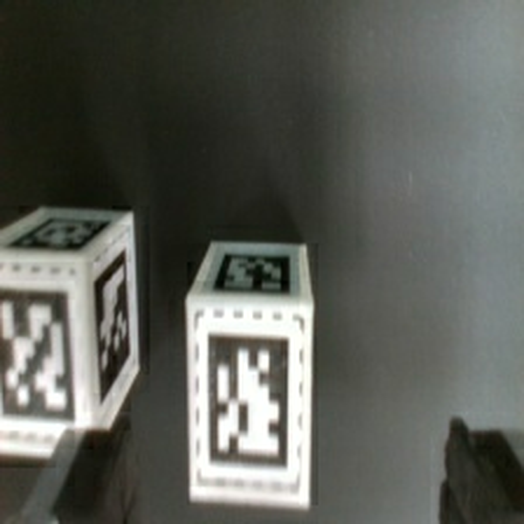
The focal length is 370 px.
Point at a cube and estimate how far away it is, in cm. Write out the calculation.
Pixel: (249, 307)
Edges: (188, 376), (309, 376)
Apparent size = 309 − 188 = 121 px
Actual size ≈ 3.0 cm
Distance from the camera = focal length × actual size ÷ apparent size = 370 × 3.0 ÷ 121 = 9.2 cm
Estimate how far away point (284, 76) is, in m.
0.111
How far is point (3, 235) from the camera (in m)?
0.100
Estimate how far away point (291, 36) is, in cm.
10.9
